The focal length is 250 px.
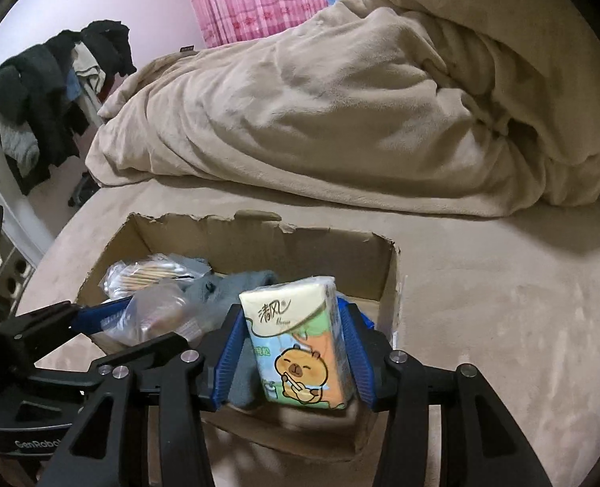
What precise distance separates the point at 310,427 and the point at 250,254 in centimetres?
13.6

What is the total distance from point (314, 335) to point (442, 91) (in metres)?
0.245

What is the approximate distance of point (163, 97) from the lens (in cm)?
32.2

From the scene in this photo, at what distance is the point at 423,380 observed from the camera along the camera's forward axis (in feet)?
0.204

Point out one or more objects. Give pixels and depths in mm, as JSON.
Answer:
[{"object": "box", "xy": [257, 239], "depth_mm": 176}]

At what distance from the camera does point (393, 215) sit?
0.248m

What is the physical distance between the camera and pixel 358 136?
0.695 feet

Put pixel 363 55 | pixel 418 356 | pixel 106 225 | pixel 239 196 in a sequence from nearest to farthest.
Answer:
1. pixel 418 356
2. pixel 363 55
3. pixel 239 196
4. pixel 106 225

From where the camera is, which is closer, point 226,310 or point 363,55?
point 226,310

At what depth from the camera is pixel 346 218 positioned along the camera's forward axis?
25.5cm

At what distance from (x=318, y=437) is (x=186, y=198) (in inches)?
13.63

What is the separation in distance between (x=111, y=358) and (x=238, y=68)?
1.137ft

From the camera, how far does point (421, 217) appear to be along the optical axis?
0.240 meters

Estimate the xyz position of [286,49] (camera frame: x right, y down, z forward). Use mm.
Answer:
(-14, -230, 224)

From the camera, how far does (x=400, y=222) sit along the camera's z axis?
0.240 m

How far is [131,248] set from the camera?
21.8 centimetres

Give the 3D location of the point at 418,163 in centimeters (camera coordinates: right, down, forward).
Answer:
(11.6, -7.8, 21.1)

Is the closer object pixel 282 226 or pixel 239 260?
pixel 282 226
